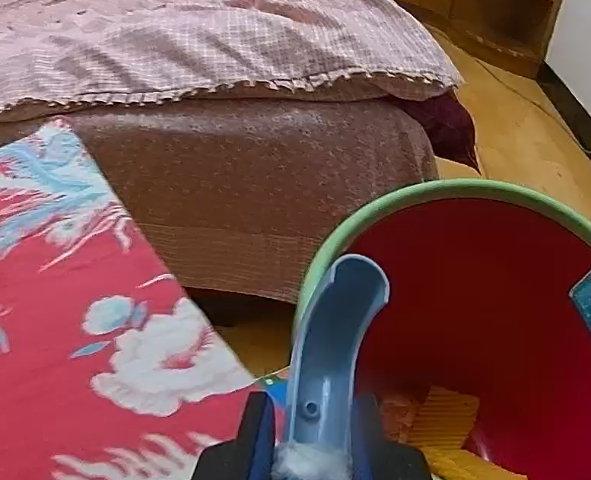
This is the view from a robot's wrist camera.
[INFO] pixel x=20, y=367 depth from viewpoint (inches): 7.3
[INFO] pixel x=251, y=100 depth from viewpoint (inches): 23.0
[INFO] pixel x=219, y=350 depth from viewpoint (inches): 7.8
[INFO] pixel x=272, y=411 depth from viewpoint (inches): 4.4
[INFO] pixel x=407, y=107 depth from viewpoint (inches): 23.6
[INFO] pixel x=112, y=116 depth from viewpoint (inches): 23.1
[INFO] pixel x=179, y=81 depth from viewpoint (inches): 23.1
